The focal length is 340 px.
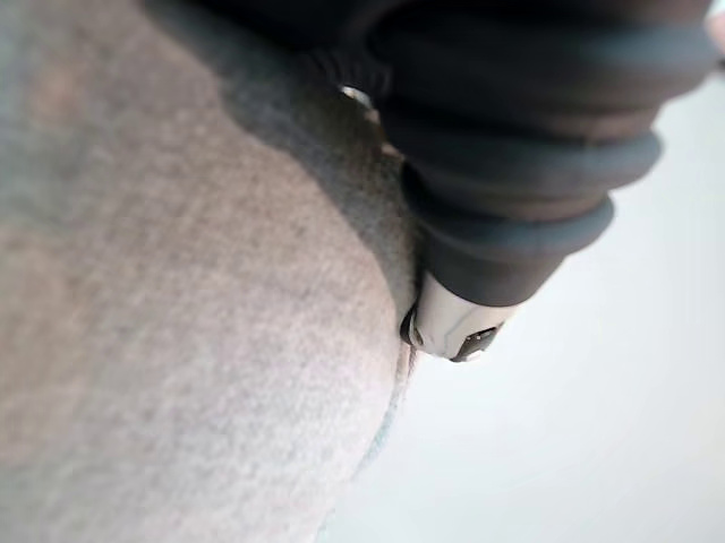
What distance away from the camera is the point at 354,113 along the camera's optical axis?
81 mm

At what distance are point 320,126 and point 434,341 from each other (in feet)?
0.191

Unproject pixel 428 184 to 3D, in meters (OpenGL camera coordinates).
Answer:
(0.012, 0.020, -0.071)

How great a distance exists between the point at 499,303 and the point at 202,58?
7.5cm

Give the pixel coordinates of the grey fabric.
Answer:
(171, 341)

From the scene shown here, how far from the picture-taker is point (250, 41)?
0.212ft

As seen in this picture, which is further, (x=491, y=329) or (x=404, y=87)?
(x=491, y=329)

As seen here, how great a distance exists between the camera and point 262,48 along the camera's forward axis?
2.59 inches

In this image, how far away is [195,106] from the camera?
0.071 meters

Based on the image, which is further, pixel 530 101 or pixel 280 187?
pixel 280 187

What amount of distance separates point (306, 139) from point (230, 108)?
16mm

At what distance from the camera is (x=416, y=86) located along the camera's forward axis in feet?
0.197

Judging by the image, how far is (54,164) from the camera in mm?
87

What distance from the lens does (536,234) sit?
0.070 metres

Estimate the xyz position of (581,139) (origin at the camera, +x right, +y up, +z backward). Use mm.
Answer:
(35, 23, -56)

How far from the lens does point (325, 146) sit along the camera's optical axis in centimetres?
7.9

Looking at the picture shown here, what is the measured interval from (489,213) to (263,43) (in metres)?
0.055
